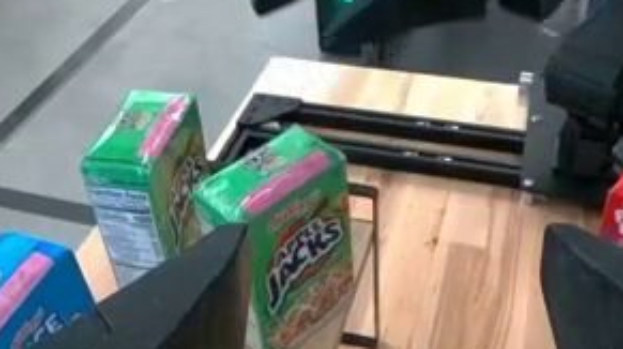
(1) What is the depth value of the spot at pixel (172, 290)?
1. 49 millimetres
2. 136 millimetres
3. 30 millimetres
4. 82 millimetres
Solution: 4
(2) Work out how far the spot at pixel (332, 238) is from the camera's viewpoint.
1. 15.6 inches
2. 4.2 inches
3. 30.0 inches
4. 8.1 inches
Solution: 1
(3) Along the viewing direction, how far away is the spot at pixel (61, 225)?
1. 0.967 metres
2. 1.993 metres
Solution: 2
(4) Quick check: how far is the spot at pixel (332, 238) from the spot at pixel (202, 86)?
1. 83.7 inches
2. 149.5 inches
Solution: 1
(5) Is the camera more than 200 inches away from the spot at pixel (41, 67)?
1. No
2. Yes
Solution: 1
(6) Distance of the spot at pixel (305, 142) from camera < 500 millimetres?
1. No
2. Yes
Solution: 2
